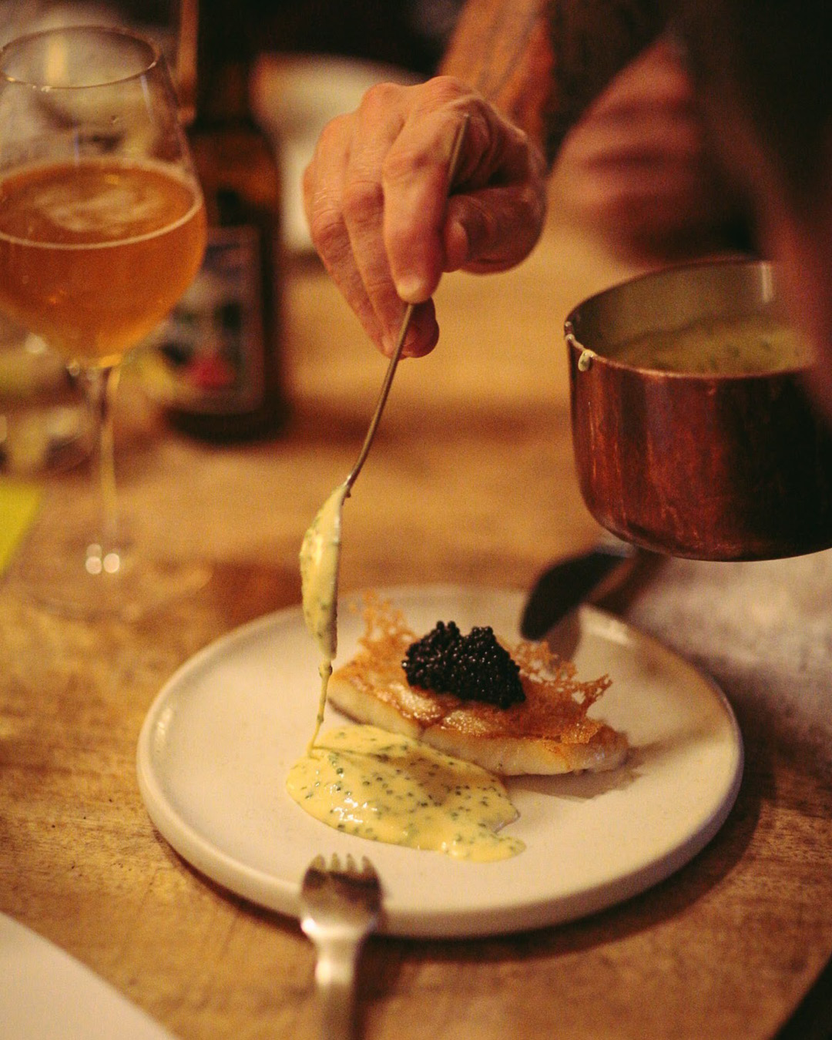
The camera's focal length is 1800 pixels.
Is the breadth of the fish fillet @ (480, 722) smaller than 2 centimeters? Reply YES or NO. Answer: NO.
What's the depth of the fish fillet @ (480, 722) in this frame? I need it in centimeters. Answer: Around 67.3 centimeters.
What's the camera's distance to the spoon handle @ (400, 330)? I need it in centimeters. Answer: 64.2 centimeters from the camera.
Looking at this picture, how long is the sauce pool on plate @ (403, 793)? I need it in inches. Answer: close to 3.3 inches
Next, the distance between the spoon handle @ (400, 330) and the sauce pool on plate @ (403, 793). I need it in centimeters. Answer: My estimate is 16.5 centimeters.
